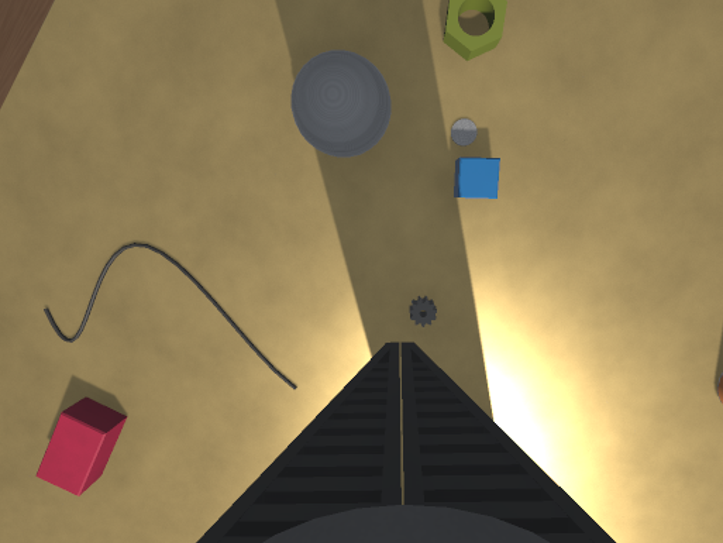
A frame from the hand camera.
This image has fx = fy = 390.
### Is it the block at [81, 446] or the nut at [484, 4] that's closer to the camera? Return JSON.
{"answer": "nut"}

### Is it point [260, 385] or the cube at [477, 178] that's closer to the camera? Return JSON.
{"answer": "cube at [477, 178]"}

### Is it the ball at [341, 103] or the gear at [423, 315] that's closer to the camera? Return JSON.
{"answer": "ball"}

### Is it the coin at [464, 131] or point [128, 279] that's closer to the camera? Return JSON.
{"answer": "coin at [464, 131]"}

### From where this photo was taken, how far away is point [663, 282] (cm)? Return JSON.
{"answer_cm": 29.3}

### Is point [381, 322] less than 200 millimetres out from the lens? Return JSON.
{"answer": false}

